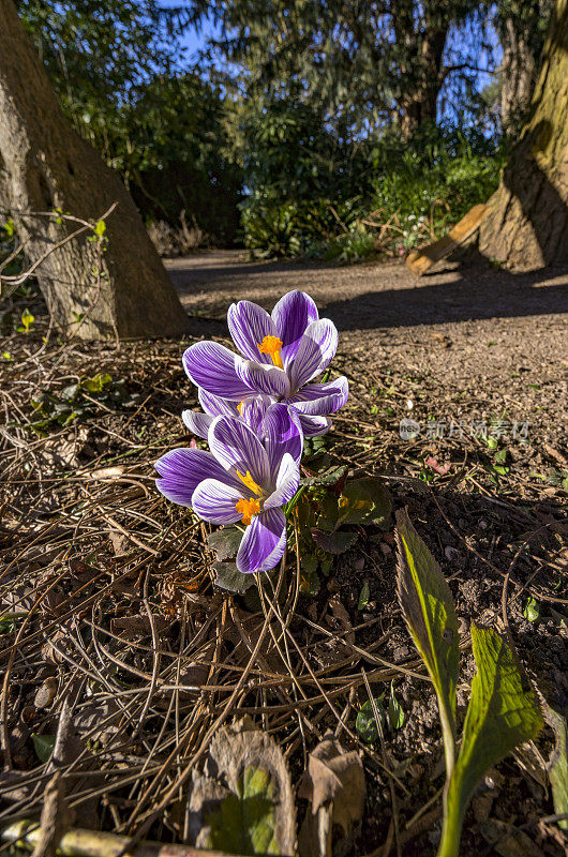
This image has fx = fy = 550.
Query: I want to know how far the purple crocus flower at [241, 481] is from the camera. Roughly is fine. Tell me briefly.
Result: Its depth is about 223 mm.
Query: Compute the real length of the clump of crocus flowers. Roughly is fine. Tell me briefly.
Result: Around 116 mm long.
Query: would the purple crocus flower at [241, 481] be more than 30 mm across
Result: yes
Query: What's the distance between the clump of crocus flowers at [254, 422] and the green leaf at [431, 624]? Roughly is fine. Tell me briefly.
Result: Best guess: 103 mm.
